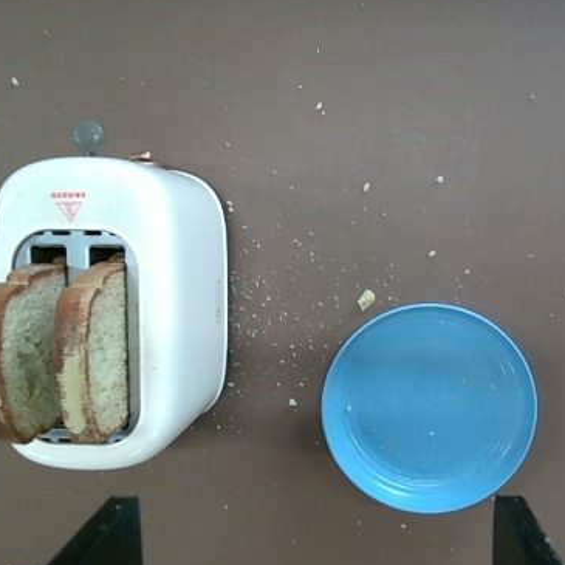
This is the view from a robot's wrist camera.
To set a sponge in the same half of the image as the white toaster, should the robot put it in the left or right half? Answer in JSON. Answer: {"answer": "left"}
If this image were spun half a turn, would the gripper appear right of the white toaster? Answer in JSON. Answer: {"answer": "no"}
